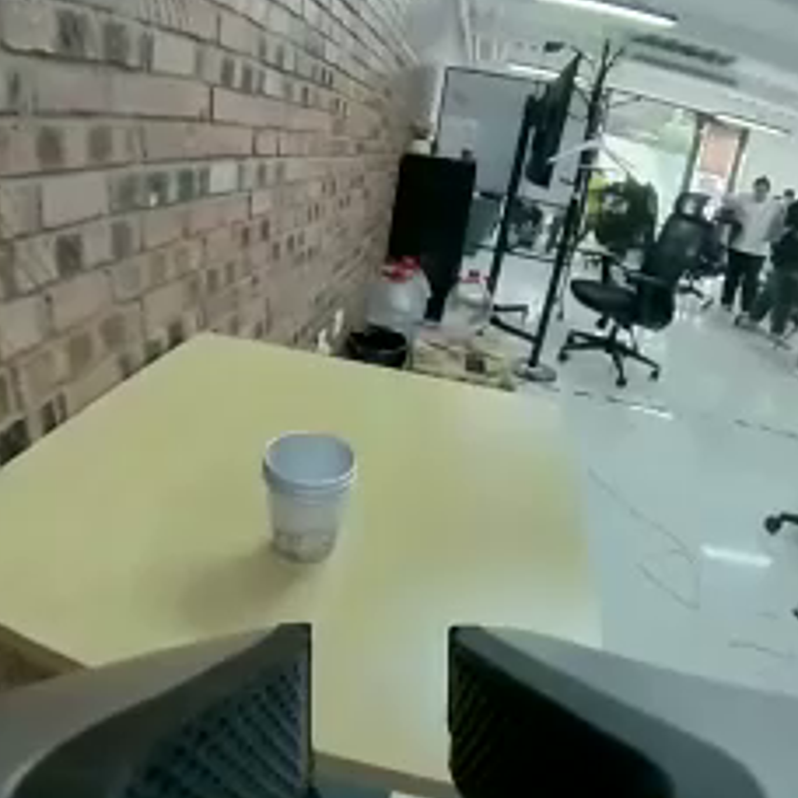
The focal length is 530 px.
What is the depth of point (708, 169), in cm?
392.8
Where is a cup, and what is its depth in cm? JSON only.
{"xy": [299, 491], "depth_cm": 39.4}
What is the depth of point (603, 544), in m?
1.631
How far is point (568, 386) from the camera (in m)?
2.764
